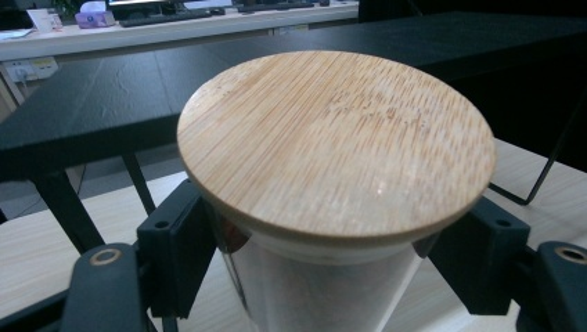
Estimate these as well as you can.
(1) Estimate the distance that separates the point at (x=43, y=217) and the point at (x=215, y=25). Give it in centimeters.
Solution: 130 cm
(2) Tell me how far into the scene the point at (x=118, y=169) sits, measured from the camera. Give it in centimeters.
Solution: 177 cm
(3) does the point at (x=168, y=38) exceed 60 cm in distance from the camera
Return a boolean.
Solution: True
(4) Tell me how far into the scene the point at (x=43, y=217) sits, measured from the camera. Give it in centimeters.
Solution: 38 cm
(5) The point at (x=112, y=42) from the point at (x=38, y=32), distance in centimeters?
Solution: 45 cm
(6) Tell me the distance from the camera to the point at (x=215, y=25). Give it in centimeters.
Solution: 144 cm
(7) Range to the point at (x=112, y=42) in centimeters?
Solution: 132 cm
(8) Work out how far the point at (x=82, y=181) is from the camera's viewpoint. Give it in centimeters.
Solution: 167 cm
